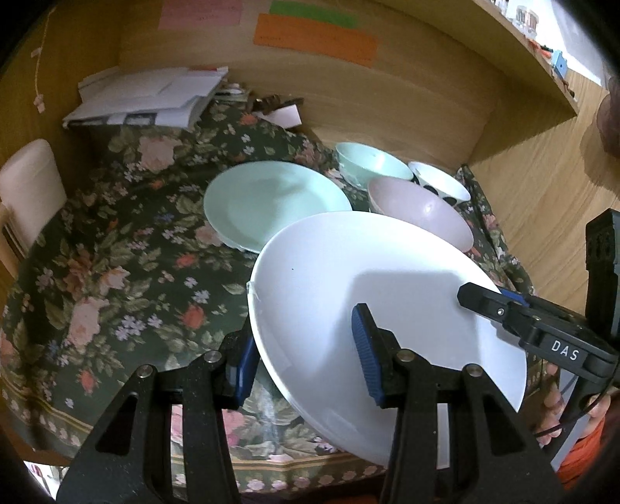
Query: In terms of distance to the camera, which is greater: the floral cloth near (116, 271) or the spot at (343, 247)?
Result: floral cloth near (116, 271)
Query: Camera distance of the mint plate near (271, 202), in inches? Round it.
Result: 12
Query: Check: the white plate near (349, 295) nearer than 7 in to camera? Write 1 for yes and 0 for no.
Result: 1
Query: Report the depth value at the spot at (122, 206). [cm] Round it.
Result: 24
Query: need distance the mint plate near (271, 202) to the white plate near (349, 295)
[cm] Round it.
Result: 20
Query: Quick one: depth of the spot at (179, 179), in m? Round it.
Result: 0.29
